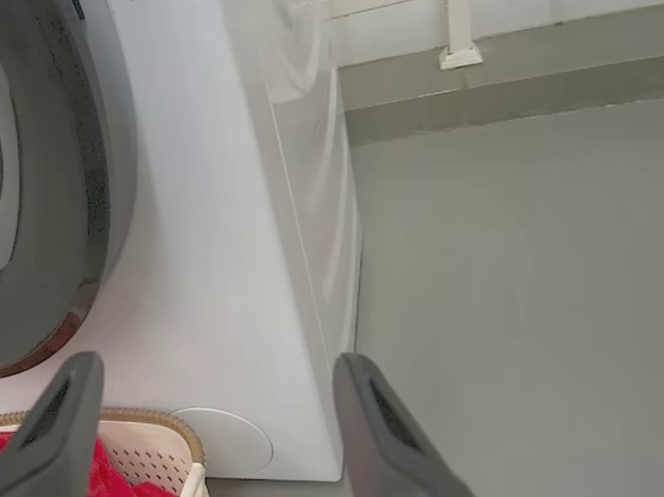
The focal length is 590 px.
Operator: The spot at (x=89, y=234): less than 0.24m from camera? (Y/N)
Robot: N
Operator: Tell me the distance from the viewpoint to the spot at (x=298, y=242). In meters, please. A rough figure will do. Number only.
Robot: 0.43
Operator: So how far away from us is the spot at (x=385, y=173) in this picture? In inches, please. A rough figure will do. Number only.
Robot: 40
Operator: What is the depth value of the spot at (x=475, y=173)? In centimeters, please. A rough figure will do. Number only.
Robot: 98
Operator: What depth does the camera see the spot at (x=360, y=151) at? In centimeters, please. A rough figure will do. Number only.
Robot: 111
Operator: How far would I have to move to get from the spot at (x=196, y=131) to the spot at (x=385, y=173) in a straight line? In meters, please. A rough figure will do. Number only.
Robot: 0.71
